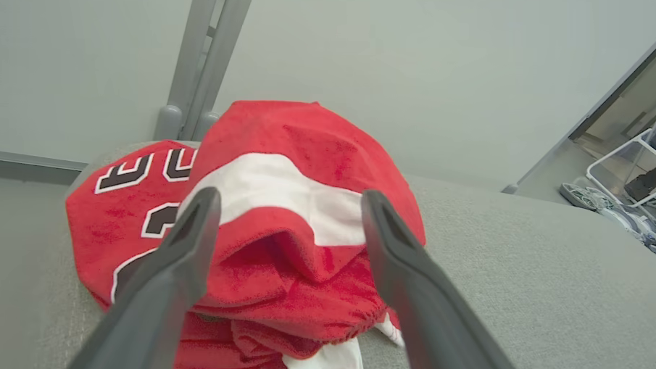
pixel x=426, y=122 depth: 0.82 m
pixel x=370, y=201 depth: 0.11 m
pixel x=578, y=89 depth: 0.92 m
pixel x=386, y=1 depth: 0.59 m
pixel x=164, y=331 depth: 0.07 m
